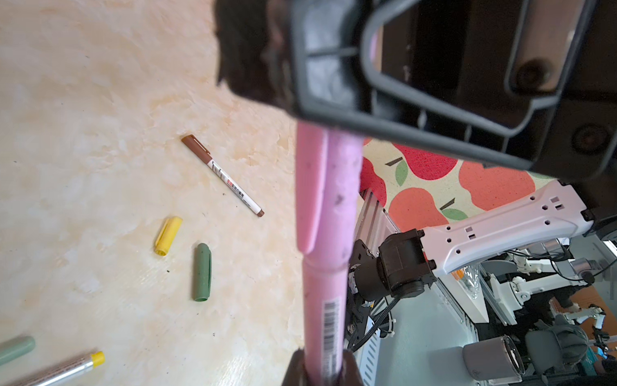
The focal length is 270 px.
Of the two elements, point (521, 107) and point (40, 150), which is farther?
point (40, 150)

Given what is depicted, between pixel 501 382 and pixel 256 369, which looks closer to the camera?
pixel 256 369

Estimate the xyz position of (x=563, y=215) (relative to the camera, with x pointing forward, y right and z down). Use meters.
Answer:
(0.328, 0.320, 0.026)

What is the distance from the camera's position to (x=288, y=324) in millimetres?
355

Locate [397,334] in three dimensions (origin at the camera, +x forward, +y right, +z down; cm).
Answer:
(52.0, 17.5, 25.9)

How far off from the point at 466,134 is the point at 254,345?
0.319 meters

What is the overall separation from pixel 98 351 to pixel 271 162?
33.1 cm

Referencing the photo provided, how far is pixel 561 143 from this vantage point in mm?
73

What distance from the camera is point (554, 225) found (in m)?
0.333

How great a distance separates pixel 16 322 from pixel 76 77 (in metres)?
0.236

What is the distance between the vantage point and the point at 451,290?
81.4cm

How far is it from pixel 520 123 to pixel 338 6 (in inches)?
2.19

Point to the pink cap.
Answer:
[327,186]

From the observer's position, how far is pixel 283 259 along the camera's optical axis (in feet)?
1.317

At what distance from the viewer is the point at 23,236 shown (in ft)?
0.727

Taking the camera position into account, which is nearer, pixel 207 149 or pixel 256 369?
pixel 256 369

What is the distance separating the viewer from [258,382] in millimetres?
293

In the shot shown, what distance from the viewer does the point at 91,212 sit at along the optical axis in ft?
0.855
